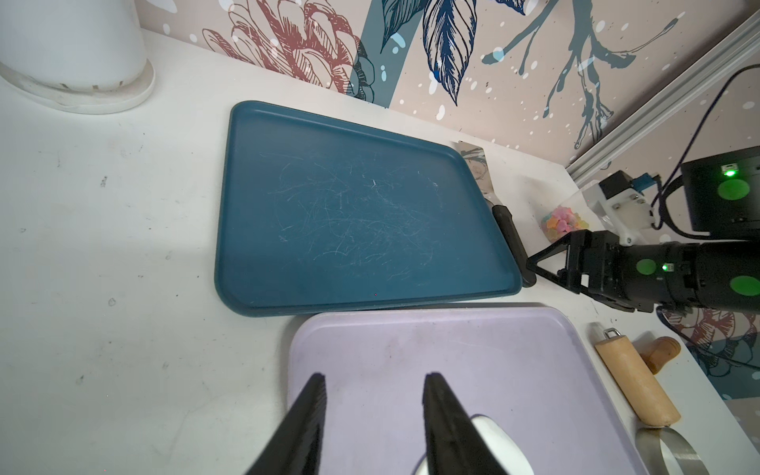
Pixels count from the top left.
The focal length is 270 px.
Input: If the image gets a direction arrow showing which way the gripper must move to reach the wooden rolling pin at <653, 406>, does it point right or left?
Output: right
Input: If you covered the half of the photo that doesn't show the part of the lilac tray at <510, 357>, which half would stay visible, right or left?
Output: right
